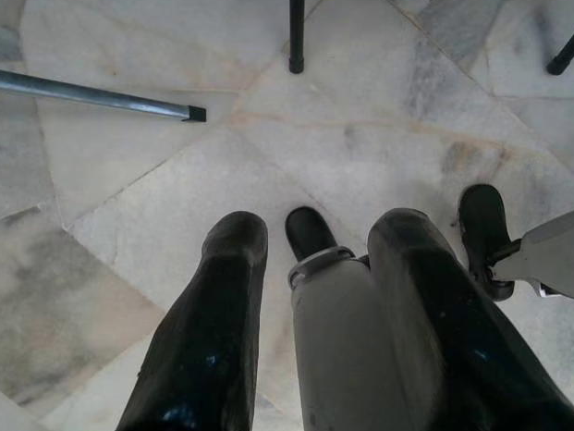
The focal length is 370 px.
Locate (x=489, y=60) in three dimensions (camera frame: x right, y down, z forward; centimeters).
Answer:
(32.4, -24.8, 58.9)

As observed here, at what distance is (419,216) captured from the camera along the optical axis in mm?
96

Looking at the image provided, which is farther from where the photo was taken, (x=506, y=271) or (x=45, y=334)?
(x=45, y=334)

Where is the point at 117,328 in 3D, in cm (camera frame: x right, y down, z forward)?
(-28.6, 19.2, 63.1)

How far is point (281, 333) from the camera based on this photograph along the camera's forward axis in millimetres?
632

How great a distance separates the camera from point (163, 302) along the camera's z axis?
2.054 feet

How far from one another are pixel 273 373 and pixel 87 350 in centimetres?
32.0

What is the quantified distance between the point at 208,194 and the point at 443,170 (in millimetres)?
386

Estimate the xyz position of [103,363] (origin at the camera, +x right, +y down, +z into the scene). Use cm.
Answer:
(-31.4, 25.3, 63.7)

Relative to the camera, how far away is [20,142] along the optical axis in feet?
1.981

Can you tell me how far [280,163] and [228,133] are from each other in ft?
0.313

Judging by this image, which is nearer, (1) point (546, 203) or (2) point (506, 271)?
(2) point (506, 271)

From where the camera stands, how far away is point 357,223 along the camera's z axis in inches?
24.25

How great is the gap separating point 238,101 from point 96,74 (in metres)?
0.231

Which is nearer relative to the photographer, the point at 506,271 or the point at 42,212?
the point at 506,271

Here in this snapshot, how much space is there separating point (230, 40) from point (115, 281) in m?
0.436

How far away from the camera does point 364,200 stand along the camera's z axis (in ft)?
2.009

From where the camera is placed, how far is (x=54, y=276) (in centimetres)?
62.4

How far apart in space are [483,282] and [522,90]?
31.6cm

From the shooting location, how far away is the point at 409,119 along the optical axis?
0.600 meters

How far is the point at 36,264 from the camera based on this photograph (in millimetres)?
622
